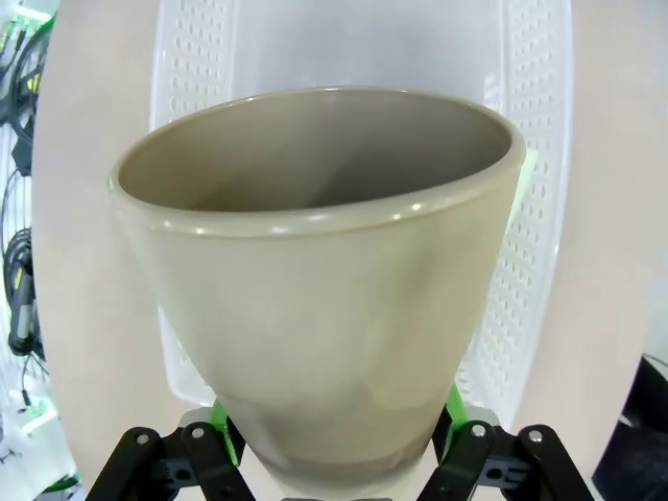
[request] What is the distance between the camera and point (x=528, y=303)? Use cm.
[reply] 17.4
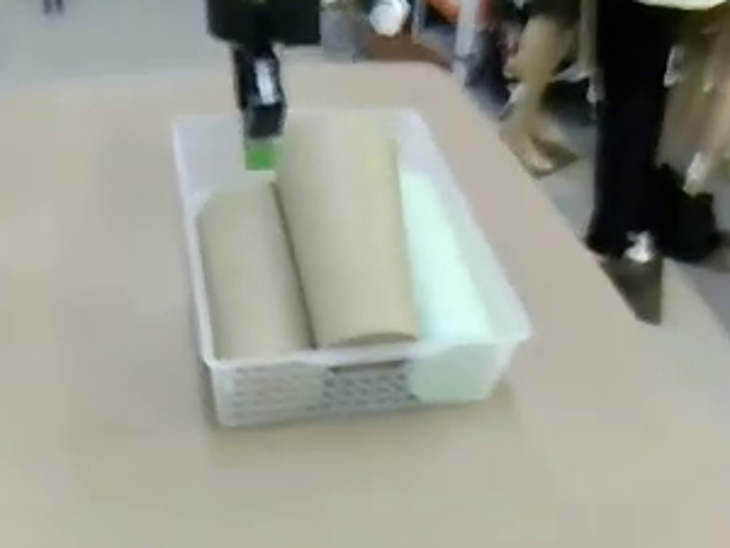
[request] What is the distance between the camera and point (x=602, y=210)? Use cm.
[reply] 230.1
